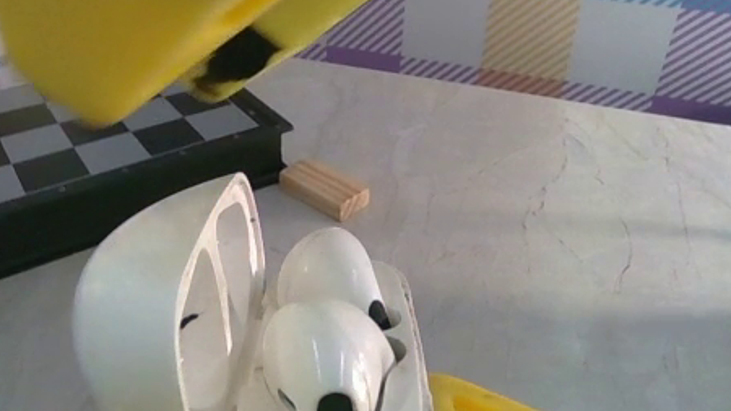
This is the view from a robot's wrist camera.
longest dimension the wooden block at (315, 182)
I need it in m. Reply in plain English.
It measures roughly 0.064 meters.
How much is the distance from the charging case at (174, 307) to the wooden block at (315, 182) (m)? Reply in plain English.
Approximately 0.389 meters.
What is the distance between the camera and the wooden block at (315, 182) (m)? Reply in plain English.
It's roughly 0.446 meters from the lens.
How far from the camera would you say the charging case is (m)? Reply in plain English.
Roughly 0.058 meters.
